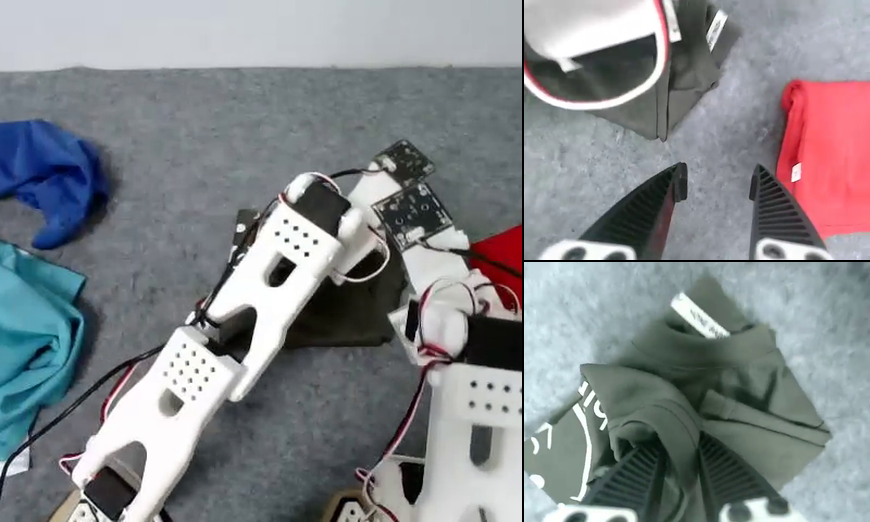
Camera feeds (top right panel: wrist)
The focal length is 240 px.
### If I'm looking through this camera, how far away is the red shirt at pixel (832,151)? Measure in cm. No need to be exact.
Roughly 23 cm from the viewpoint.

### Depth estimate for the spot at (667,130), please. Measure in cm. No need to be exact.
That's 21 cm.

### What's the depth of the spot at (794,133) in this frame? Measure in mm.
Somewhere near 231 mm.

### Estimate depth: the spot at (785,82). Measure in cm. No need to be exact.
Looks like 26 cm.

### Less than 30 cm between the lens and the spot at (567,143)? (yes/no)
yes

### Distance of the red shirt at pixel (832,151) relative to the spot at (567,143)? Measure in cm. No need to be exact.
Around 24 cm.

